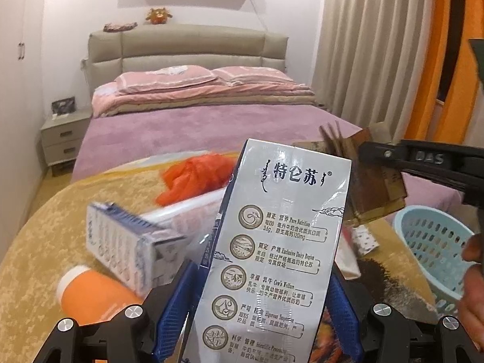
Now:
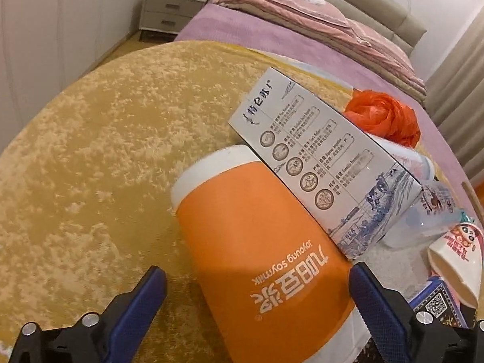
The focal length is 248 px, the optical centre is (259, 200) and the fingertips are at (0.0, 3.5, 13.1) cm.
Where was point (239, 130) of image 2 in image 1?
[92, 250]
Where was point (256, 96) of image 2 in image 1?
[87, 226]
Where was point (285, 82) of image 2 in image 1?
[94, 211]
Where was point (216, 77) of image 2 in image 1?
[80, 214]
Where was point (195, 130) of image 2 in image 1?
[74, 260]
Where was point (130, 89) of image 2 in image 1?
[35, 249]
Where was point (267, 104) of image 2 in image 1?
[94, 229]
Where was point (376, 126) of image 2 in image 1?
[183, 192]
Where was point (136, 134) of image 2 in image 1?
[46, 277]
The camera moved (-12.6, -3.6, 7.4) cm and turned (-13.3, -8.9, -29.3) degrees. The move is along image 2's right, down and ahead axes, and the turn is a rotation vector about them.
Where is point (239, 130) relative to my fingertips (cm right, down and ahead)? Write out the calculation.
Match in image 1: (92, 250)
Lens distortion: too large to triangulate
Depth ≈ 17.2 cm
Right of the camera = (x − centre x) × depth / focal length = (239 − 259) × 17.2 / 248 = -1.4 cm
Down from the camera = (y − centre y) × depth / focal length = (130 − 200) × 17.2 / 248 = -4.9 cm
From the fingertips = (right, down, depth) − fingertips = (-1.4, -4.9, 17.2) − (0.0, 3.5, 13.1) = (-1.4, -8.4, 4.1) cm
Between the fingers? no
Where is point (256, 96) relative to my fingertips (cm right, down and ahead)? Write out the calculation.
Match in image 1: (87, 226)
Lens distortion: too large to triangulate
Depth ≈ 16.5 cm
Right of the camera ≈ -0.2 cm
Down from the camera ≈ -7.4 cm
From the fingertips = (right, down, depth) − fingertips = (-0.2, -7.4, 16.5) − (0.0, 3.5, 13.1) = (-0.2, -10.9, 3.4) cm
Between the fingers? no
